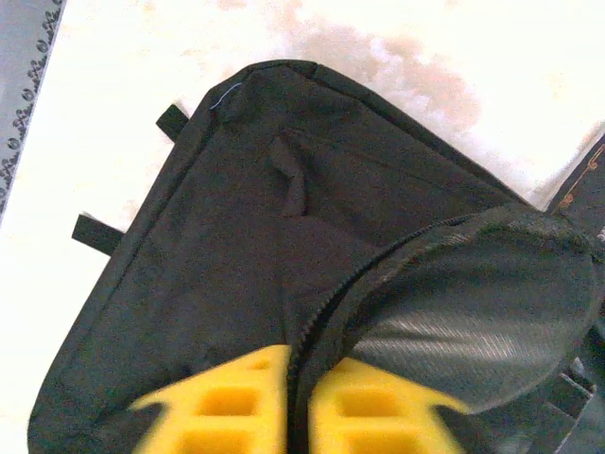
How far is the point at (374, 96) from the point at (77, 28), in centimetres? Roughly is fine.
about 31 cm
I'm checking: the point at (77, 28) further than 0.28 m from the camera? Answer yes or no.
yes
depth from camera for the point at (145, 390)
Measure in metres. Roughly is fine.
about 0.33 m
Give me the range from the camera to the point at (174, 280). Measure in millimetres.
about 333 mm
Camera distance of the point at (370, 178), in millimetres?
about 321 mm
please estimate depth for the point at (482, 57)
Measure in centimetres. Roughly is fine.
about 32 cm
